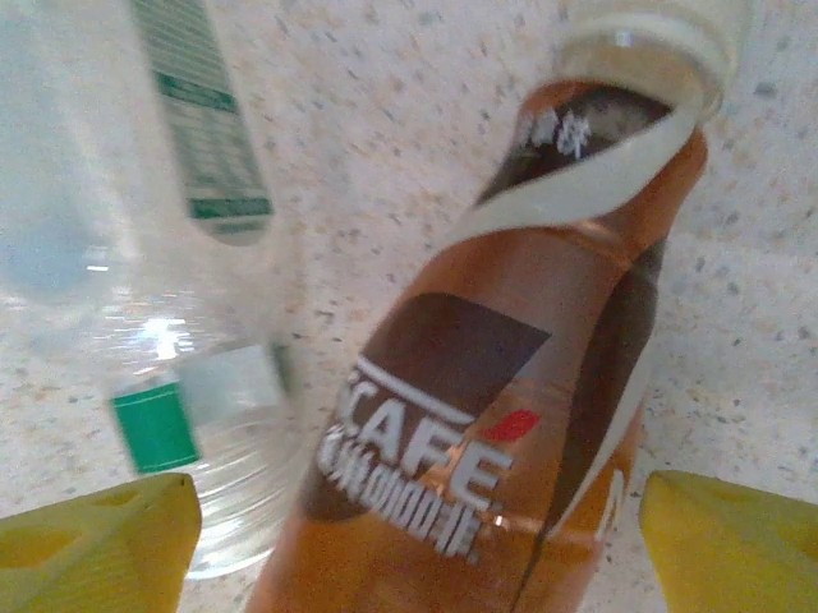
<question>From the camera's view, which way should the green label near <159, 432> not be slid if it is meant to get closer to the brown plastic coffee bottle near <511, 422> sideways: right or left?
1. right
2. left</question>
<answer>2</answer>
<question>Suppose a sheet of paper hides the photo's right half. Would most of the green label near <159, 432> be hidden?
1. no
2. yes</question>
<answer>1</answer>
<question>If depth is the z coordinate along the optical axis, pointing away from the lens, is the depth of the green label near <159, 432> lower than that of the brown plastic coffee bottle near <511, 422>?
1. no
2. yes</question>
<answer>1</answer>
